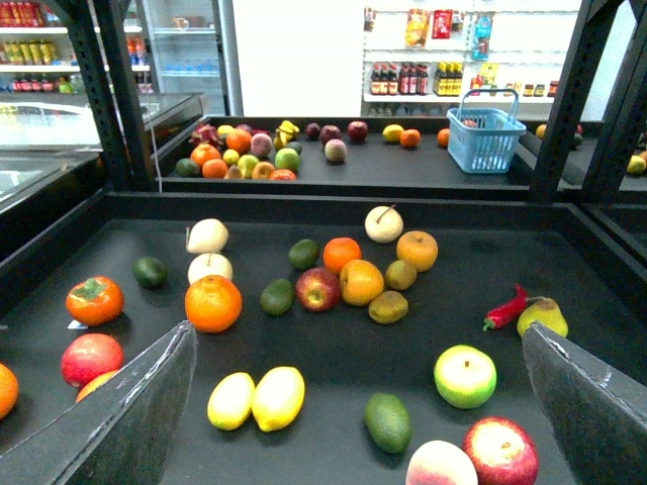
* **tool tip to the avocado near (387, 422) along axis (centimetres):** 24
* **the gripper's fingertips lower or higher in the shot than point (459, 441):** higher
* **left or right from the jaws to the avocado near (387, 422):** right
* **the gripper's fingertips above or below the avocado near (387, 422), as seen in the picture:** above
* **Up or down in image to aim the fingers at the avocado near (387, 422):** down
